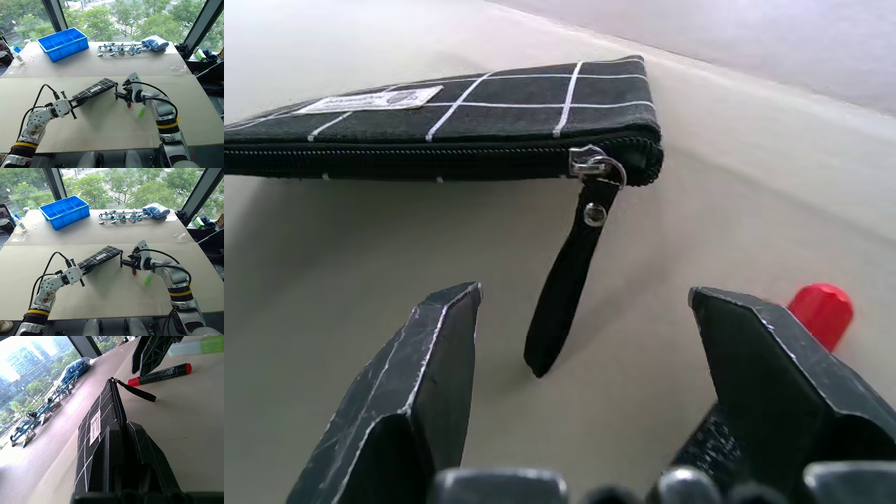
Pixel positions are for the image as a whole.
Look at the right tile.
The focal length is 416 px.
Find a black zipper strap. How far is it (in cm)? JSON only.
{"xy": [571, 284], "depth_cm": 12.4}
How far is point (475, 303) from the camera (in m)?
0.10
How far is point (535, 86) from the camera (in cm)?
16.9
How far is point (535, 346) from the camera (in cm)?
13.1
